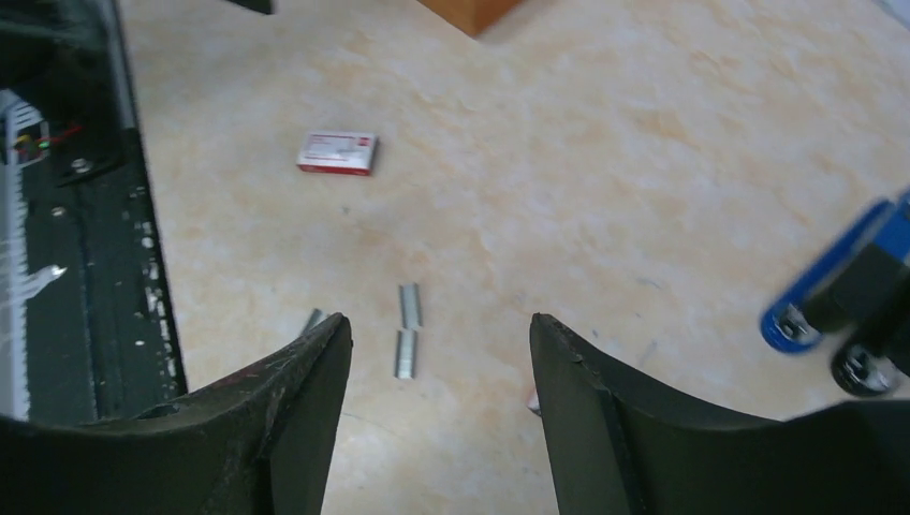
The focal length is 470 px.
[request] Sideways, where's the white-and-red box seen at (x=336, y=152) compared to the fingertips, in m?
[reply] 0.103 left
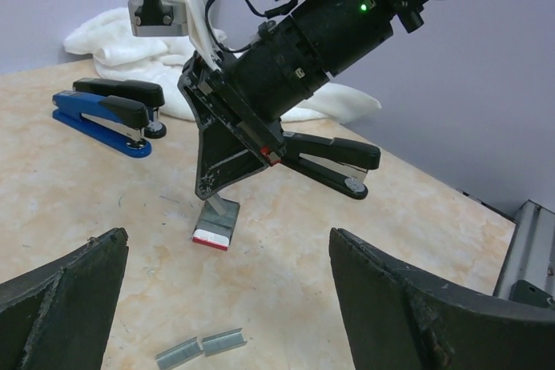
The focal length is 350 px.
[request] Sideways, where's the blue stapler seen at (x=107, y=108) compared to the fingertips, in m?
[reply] 0.149 left
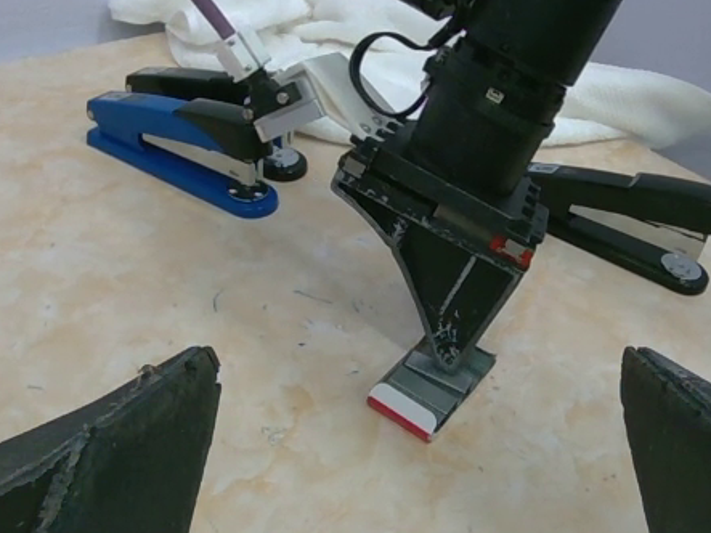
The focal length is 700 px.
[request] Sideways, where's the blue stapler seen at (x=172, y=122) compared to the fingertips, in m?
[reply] 0.161 left
